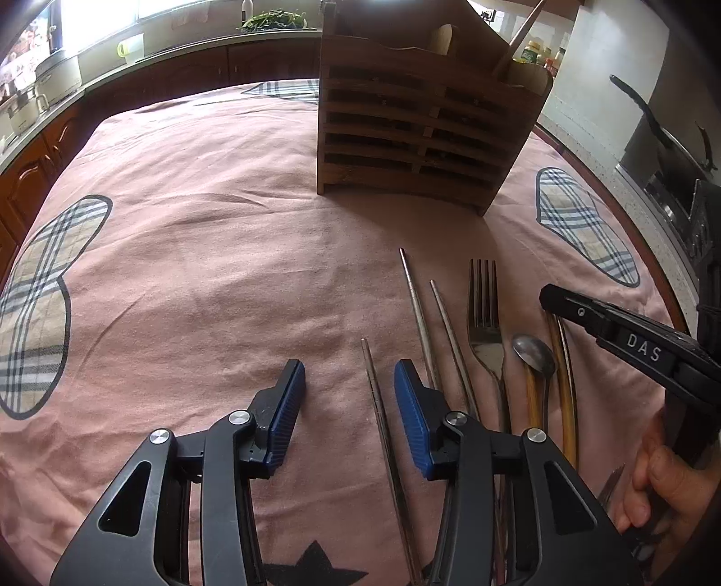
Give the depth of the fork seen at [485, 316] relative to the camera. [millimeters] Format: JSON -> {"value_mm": 151}
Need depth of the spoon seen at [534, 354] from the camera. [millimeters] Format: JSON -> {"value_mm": 134}
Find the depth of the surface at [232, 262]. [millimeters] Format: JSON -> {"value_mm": 149}
